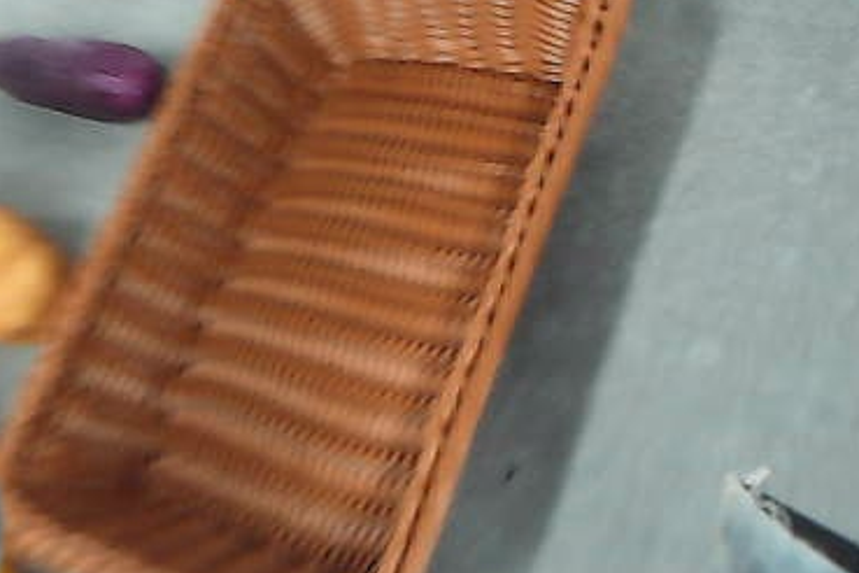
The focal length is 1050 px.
**How far is it from the fingertips to the purple eggplant, in cm?**
about 44.5 cm

**How far do the fingertips need to slide left or right to match up with the woven brown basket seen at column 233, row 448, in cm?**
left: 6.3 cm

**What's the forward offset of the woven brown basket from the fingertips along the tool axis, in cm?**
about 28.0 cm

